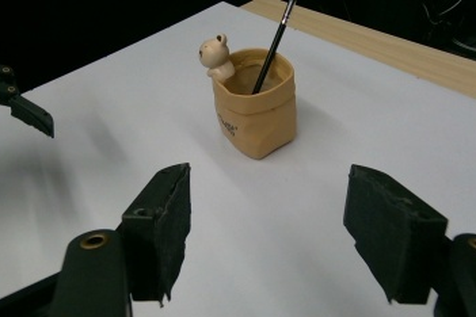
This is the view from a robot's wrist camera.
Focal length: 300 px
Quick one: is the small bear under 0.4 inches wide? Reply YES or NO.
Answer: NO
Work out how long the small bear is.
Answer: Somewhere around 1.4 inches.
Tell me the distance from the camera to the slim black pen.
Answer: Somewhere near 10.1 inches.
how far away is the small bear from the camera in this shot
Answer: Estimated at 9.7 inches.
